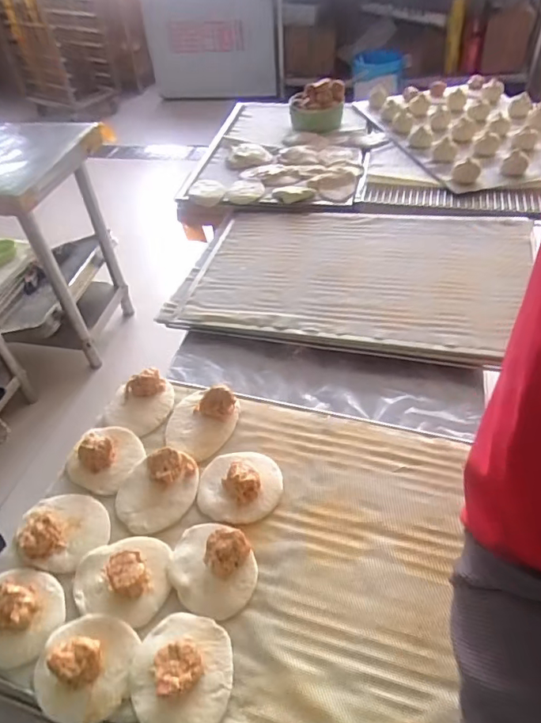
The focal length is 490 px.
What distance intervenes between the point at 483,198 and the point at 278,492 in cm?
80.2

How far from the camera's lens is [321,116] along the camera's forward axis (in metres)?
1.322

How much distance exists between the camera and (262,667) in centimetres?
43.6

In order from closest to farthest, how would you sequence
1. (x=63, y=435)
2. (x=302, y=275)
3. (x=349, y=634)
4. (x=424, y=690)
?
(x=424, y=690)
(x=349, y=634)
(x=302, y=275)
(x=63, y=435)

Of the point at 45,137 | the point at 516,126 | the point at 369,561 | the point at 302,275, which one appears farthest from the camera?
the point at 45,137

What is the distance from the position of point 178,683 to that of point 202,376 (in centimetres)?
45.2

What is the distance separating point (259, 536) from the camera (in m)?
0.526

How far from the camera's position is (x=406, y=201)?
3.479ft

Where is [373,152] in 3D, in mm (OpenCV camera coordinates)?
(251, -507, 1227)

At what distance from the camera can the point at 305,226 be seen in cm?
105.0

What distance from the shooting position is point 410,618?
18.13 inches

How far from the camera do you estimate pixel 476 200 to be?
3.412 ft

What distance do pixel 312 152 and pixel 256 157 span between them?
0.140 metres

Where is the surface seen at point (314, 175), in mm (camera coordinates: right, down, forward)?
(102, -433, 1171)

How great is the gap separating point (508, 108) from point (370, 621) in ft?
4.237

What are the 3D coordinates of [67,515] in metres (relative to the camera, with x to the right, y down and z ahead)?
(-0.233, 0.178, 0.552)

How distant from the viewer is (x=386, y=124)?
1.313 meters

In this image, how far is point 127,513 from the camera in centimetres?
55.5

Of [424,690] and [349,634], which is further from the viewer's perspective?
[349,634]

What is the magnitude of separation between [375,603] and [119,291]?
1.819 metres

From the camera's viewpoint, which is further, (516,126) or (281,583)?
(516,126)

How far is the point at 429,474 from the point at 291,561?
19.2cm

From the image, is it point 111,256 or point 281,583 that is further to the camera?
point 111,256
